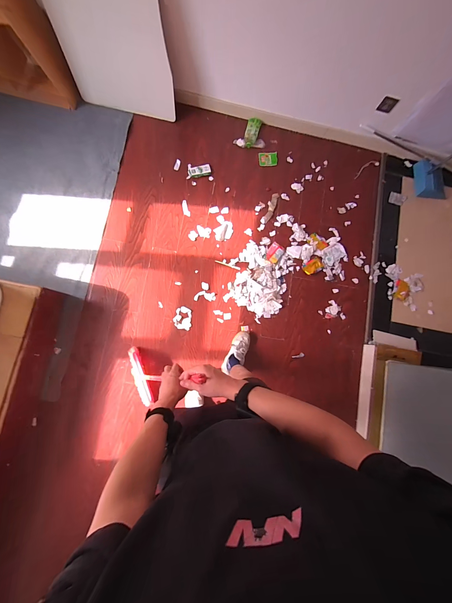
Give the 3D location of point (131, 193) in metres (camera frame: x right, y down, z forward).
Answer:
(-0.588, -0.672, 1.514)

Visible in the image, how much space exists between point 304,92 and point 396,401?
196.5 centimetres

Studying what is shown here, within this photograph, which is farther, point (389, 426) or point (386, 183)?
point (386, 183)

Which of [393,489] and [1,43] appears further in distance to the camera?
[1,43]

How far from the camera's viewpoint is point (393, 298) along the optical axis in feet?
5.154

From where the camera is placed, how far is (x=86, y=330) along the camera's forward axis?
1425 millimetres

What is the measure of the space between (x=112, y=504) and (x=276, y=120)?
207.5cm

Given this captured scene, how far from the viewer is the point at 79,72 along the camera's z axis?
1.387 metres

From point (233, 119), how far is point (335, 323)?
1.516 metres

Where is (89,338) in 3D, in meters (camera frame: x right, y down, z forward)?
(-0.797, 0.215, 1.420)

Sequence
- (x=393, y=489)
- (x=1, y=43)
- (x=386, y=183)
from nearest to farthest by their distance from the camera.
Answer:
(x=393, y=489)
(x=1, y=43)
(x=386, y=183)

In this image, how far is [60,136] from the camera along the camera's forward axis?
151.4 cm

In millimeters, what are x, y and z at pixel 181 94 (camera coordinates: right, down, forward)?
(-286, -1317, 1546)

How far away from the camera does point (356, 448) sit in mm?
344

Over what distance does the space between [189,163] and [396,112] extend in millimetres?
1372

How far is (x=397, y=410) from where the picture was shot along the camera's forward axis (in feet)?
4.224

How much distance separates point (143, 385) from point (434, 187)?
2.261 metres

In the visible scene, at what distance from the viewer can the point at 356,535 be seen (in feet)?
0.677

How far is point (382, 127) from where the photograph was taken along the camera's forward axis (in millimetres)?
1637

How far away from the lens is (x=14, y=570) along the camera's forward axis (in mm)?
1342

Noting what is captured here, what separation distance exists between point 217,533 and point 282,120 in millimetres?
2081

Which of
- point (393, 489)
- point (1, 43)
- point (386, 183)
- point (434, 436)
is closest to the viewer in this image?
point (393, 489)

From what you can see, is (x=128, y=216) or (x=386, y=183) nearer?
(x=128, y=216)
